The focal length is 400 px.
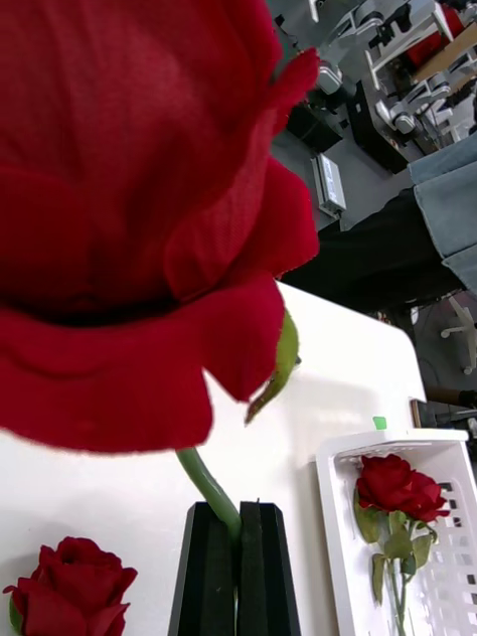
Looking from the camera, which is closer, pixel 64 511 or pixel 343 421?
pixel 64 511

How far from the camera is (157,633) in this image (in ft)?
1.10

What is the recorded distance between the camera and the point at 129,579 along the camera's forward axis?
0.29 meters

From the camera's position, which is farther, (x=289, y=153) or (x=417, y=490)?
(x=289, y=153)

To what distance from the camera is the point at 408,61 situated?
4.67 m

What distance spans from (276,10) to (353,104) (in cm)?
93.7

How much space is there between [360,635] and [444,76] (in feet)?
12.46

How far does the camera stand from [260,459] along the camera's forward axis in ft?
1.56

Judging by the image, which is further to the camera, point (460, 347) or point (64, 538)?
point (460, 347)

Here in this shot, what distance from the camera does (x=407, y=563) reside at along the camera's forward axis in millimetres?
523

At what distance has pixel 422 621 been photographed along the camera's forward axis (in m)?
0.57

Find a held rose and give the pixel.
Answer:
[129,217]

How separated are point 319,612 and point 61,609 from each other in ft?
1.12

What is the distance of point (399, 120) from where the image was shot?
3.30 metres

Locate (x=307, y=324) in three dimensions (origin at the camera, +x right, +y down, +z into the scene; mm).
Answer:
(111, 11, 637)

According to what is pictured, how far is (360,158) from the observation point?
3.16 m

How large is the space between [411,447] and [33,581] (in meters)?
0.52

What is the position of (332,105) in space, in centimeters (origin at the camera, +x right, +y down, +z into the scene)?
(61.3, -138.9, 255.2)
